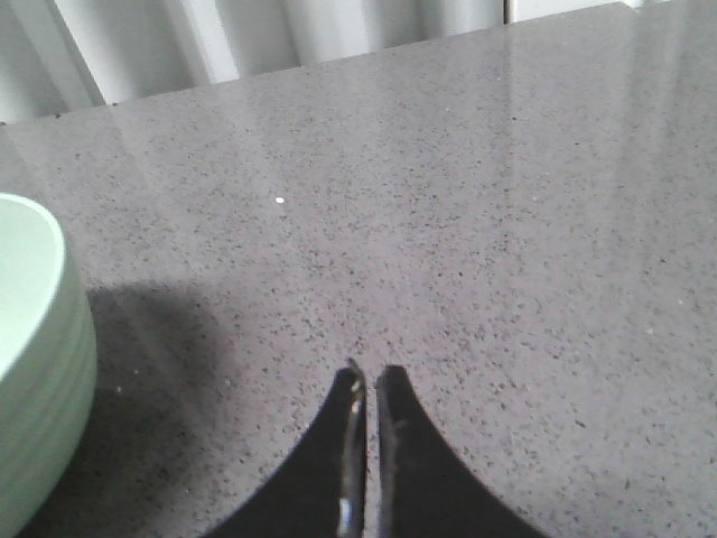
Tell me the distance from the camera to the spot at pixel (547, 124). (Unit: centimetres) No need to be exact. -> 41 cm
From where the camera stands, is the spot at pixel (461, 25) or the spot at pixel (493, 119) closer? -> the spot at pixel (493, 119)
From where the camera is, is the spot at pixel (431, 70) the more distant one compared to the spot at pixel (49, 267)? -> yes
Is the spot at pixel (473, 85) further back in the scene than the spot at pixel (345, 235)? -> yes
Using depth, how far is the spot at pixel (49, 267) from the spot at pixel (493, 119) in centimetres? No need to be exact. -> 32 cm
How long would a straight line from the spot at pixel (431, 70) to the spot at pixel (473, 85) be in centimetres? No need to be exact. -> 6 cm
